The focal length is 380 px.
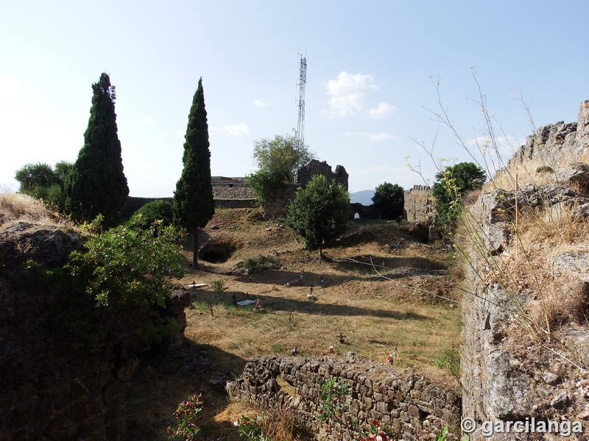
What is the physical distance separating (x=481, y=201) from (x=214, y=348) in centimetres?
821

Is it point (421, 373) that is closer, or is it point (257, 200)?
point (421, 373)

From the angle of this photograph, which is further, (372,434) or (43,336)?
(43,336)

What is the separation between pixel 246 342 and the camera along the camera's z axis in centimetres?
1071

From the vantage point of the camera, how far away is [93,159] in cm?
1842

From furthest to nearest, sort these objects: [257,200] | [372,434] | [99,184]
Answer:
[257,200]
[99,184]
[372,434]

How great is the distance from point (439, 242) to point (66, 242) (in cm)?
2000

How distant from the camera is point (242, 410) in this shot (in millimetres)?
7156

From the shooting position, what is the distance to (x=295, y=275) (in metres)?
19.3

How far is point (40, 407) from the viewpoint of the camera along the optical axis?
5.71 metres

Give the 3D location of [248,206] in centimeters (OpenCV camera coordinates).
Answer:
(-385, -114, 3162)

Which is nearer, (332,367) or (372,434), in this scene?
(372,434)

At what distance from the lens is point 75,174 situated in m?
18.4

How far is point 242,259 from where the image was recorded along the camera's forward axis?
23.3 meters

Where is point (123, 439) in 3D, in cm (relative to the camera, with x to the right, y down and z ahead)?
(-305, 391, 672)

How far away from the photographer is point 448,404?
4.84 metres

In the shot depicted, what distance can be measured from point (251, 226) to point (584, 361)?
26.4m

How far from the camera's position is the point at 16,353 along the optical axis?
564 centimetres

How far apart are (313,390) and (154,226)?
15.5 ft

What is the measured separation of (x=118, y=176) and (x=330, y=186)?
11.0m

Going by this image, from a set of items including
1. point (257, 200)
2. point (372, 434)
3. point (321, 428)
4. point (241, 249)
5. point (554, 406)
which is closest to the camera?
point (554, 406)

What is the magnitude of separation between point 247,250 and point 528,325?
22905mm

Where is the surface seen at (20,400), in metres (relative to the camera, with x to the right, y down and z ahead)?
(-3.99, 2.64, 5.51)
